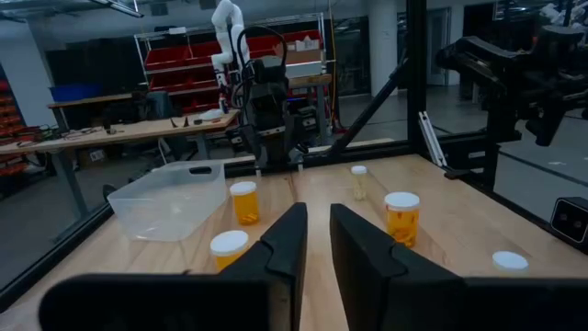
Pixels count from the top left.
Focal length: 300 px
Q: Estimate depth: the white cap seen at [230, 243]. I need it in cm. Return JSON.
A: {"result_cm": 34.7}
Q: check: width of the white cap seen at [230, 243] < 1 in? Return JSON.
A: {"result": false}
